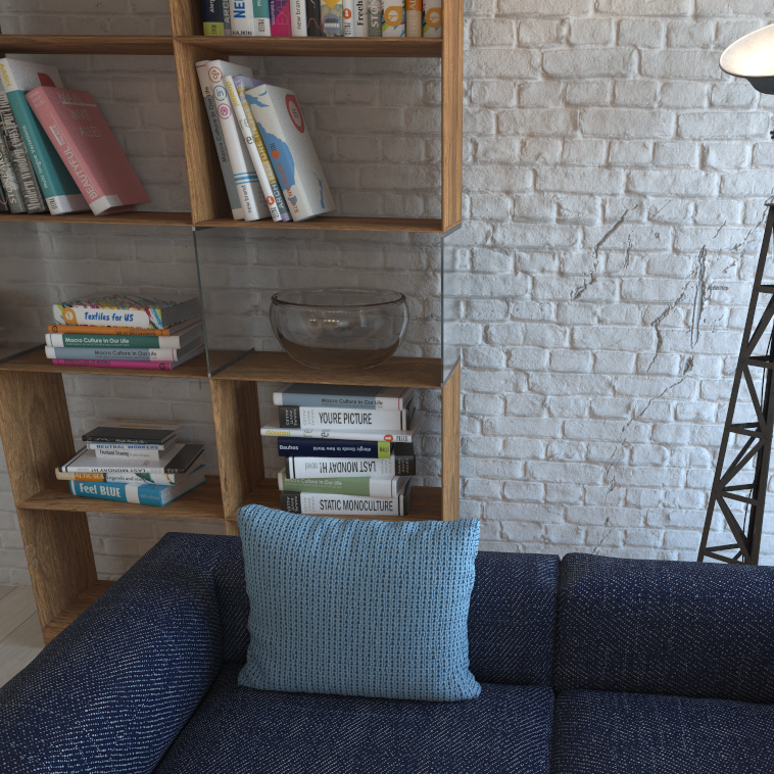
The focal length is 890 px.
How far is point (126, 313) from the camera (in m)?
2.605
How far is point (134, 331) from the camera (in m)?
2.642
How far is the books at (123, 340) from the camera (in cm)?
264.6
